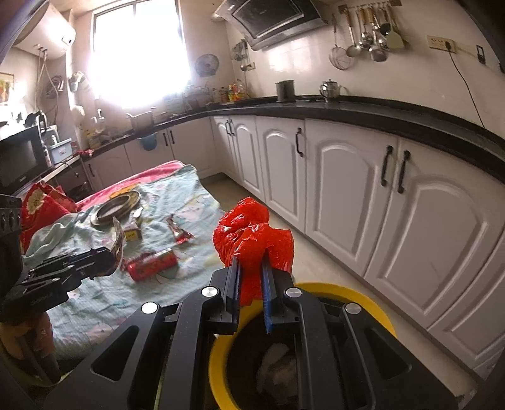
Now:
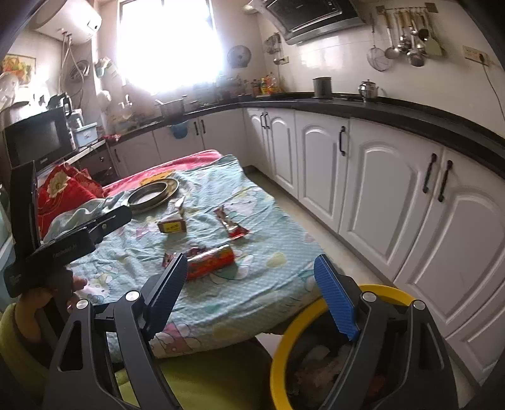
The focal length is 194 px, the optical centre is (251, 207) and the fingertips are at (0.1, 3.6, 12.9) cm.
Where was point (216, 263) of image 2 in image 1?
[160, 265]
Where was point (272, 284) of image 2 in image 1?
[206, 282]
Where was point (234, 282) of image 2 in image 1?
[175, 281]
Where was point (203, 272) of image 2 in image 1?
[151, 274]
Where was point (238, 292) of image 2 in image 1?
[177, 289]
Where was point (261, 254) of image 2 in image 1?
[201, 255]
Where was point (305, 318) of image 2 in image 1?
[241, 317]
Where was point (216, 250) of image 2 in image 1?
[161, 253]
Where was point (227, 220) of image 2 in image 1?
[174, 227]
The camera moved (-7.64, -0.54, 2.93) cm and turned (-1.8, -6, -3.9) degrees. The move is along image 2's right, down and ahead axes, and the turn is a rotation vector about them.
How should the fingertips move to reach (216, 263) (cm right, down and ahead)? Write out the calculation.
Match in image 1: (160, 265)
Lens distortion: too large to triangulate
Estimated depth ≈ 28.4 cm
Right of the camera ≈ -5.3 cm
Down from the camera ≈ 8.6 cm
Offset = (right, down, depth) - fingertips = (-5.3, 8.6, 28.4) - (0.1, 3.6, 12.9) = (-5.4, 5.0, 15.5) cm
Between the fingers? no
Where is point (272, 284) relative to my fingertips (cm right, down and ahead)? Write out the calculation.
Match in image 1: (206, 282)
Lens distortion: too large to triangulate
Estimated depth ≈ 25.6 cm
Right of the camera ≈ 3.1 cm
Down from the camera ≈ 11.0 cm
Offset = (right, down, depth) - fingertips = (3.1, 11.0, 25.6) - (0.1, 3.6, 12.9) = (3.0, 7.4, 12.7) cm
Between the fingers? no
